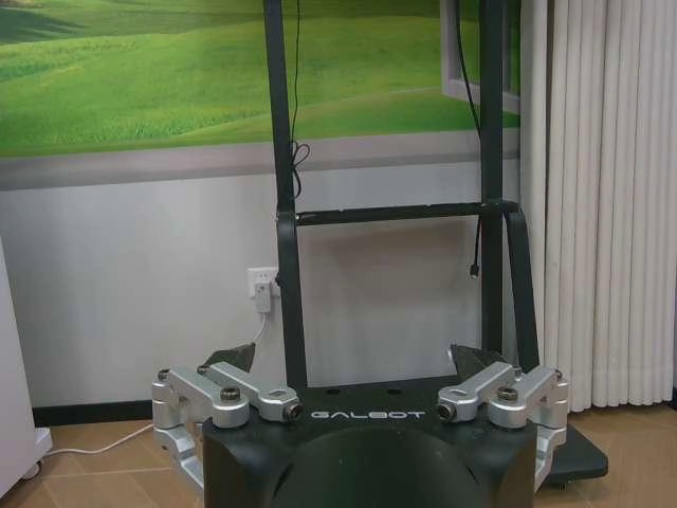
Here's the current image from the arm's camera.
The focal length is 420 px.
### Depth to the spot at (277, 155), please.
100.3cm

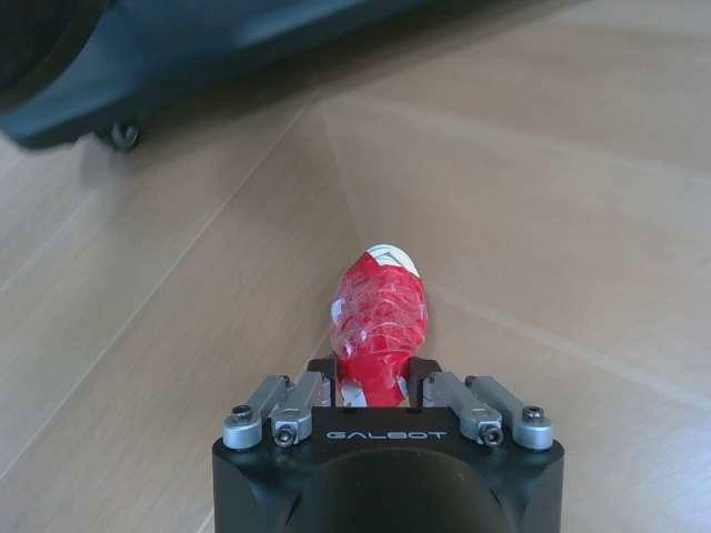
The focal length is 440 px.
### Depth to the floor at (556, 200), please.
28.7cm

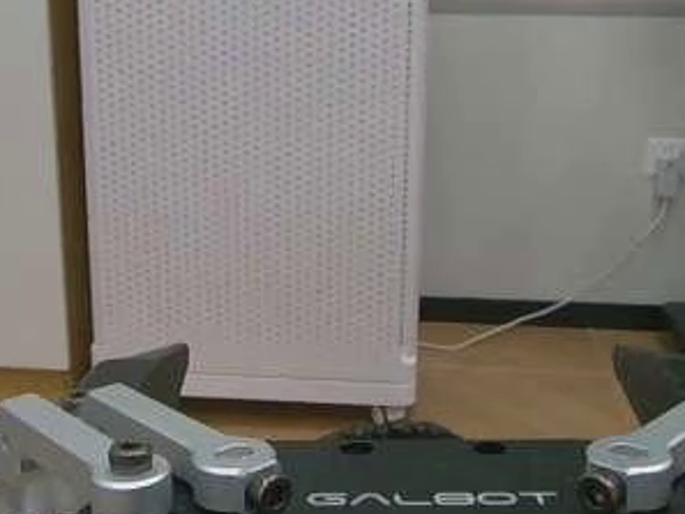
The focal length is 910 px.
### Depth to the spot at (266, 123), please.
147.1cm

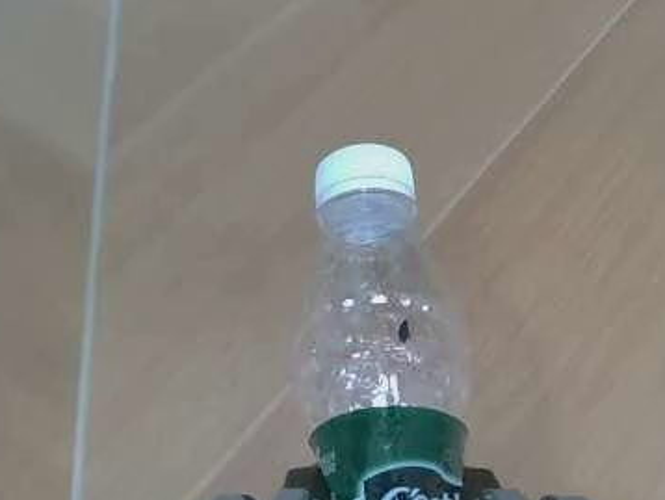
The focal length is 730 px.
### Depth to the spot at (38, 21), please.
40.1cm

